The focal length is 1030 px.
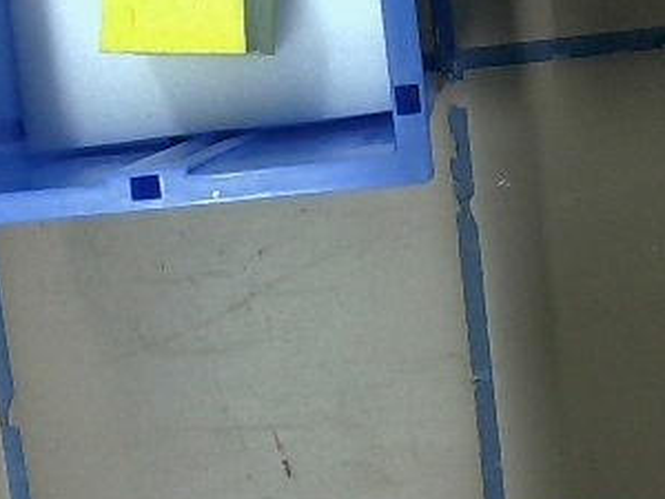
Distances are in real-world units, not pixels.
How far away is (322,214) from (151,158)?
0.102 m

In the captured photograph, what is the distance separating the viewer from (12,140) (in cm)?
46.9

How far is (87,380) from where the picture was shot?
539 millimetres

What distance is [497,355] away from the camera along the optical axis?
0.508 meters

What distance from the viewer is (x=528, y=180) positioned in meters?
0.488

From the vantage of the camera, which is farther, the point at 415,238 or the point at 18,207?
the point at 415,238

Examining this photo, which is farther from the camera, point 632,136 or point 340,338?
point 340,338

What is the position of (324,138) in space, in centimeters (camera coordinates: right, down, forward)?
(-0.3, -4.7, 43.2)

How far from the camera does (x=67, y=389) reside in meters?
0.542

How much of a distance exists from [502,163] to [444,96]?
1.67 inches

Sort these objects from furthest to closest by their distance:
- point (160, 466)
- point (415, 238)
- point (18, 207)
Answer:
point (160, 466), point (415, 238), point (18, 207)

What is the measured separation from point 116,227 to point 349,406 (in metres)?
0.147

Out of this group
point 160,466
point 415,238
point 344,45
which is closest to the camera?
point 344,45

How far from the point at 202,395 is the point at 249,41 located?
0.652 feet

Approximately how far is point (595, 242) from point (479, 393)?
3.73 inches

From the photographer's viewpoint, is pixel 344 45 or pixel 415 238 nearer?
pixel 344 45

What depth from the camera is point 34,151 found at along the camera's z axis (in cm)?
47.9

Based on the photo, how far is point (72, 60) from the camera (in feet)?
1.545

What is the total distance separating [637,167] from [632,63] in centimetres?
5.0

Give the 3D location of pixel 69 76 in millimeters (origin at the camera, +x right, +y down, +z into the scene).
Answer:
(-119, -79, 472)

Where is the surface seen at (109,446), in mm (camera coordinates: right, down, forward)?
(-113, 100, 545)

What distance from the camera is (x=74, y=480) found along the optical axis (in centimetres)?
55.1

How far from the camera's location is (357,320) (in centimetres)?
51.4
